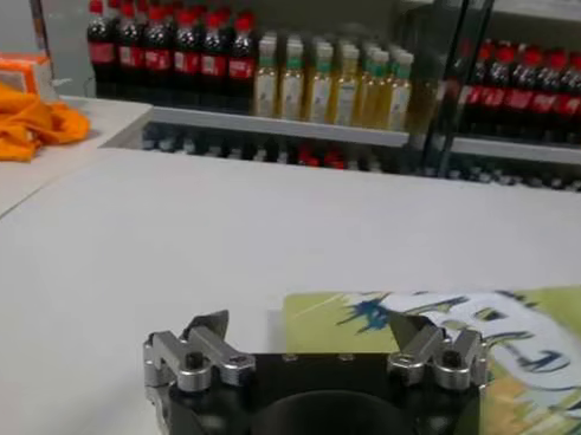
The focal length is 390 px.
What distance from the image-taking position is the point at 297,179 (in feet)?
1.762

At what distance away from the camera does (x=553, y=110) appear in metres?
1.077

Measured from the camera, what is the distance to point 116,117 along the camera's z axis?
71.2 centimetres

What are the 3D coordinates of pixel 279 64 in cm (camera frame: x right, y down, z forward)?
(-2.8, -39.9, 102.3)

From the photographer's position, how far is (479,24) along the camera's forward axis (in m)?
0.869

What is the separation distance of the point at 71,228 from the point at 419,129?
88.7cm

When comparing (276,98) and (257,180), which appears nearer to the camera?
(257,180)

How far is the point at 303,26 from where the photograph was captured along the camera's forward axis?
124.0 centimetres

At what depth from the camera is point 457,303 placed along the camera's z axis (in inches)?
12.83

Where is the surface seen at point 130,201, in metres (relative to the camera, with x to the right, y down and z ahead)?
(-0.180, -0.018, 0.437)

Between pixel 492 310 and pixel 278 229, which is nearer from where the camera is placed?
pixel 492 310

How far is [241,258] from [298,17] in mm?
1087

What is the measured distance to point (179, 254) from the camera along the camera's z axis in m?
0.361

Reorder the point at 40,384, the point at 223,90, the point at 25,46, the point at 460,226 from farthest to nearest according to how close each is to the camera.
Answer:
1. the point at 25,46
2. the point at 223,90
3. the point at 460,226
4. the point at 40,384

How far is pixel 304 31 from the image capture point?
1226 millimetres

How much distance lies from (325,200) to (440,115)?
62.6 cm

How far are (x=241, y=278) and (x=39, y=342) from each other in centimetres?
15.4

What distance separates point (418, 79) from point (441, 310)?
87.7cm

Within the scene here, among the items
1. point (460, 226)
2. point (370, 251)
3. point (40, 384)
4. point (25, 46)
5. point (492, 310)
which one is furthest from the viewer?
point (25, 46)

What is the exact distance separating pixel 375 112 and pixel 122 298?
92.3cm

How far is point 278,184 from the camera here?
0.516 metres

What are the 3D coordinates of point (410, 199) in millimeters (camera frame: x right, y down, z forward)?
(158, -24, 519)

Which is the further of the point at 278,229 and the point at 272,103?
the point at 272,103
